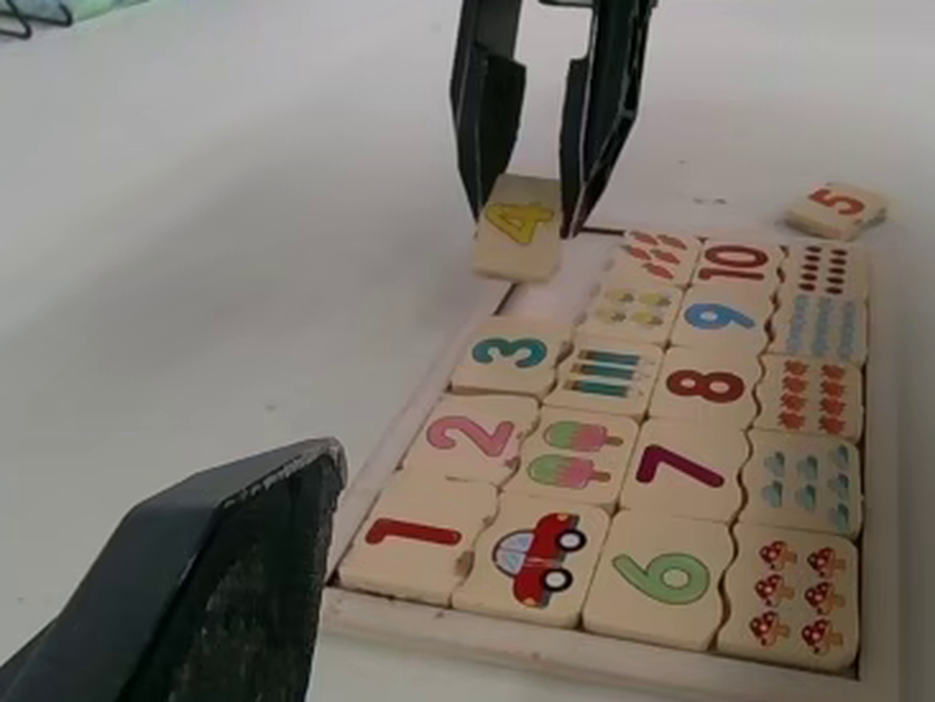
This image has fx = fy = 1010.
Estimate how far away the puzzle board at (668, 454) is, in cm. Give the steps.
Real span ≈ 12.9 cm
Endpoints: (405, 408), (895, 494)
Apparent span = √((895 - 405)² + (494 - 408)²) = 497 px
Depth = focal length · real span / apparent span = 1010 · 12.9 / 497 = 26.2 cm
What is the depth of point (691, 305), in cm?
31.6
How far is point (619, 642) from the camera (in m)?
0.209
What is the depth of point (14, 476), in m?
0.255
